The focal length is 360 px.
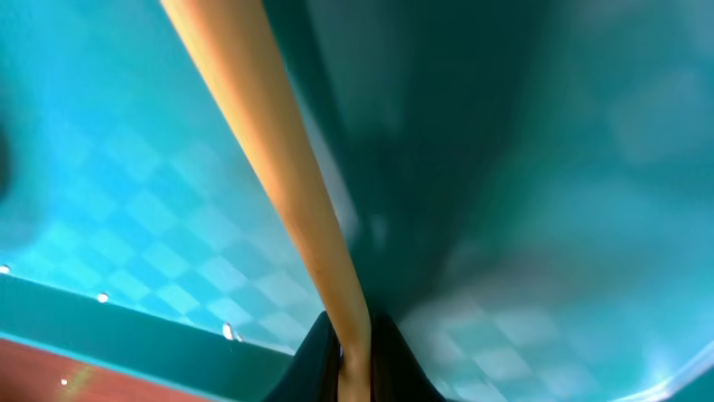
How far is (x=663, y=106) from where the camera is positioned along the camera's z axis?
5.6 cm

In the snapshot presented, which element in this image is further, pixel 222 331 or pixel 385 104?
pixel 222 331

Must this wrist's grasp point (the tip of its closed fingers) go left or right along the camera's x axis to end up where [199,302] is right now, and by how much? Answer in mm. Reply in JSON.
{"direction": "left", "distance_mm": 49}

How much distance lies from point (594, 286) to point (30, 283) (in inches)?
7.06

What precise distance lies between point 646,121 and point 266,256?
0.085m

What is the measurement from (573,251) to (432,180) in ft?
0.110

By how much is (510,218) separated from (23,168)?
125mm

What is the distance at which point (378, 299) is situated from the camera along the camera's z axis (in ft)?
0.310

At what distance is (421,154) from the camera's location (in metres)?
0.070

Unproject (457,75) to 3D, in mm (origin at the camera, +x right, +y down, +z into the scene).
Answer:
(18, -21, 61)

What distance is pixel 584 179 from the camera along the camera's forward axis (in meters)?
0.066

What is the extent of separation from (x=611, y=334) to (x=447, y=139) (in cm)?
6.4

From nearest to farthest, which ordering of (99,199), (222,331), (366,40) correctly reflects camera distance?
(366,40) < (99,199) < (222,331)

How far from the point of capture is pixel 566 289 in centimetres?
8.1

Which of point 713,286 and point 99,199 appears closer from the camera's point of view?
point 713,286

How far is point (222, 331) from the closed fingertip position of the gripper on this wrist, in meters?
0.052

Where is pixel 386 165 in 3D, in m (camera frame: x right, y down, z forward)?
(0.007, -0.007, 0.073)

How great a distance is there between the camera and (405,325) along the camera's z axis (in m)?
0.099

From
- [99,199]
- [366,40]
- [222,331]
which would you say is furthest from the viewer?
[222,331]

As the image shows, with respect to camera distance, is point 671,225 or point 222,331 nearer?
point 671,225

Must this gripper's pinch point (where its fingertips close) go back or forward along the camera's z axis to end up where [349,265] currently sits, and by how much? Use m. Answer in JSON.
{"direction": "back", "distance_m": 0.018}

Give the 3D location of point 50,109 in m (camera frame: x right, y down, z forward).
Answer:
(-0.071, -0.021, 0.084)

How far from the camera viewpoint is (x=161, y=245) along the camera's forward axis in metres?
0.103

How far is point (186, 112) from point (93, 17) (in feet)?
0.078

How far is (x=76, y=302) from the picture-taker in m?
0.128

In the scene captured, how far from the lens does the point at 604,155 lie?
2.46 inches

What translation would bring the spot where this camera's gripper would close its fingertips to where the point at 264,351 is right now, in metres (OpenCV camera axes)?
(-0.029, 0.015, 0.024)
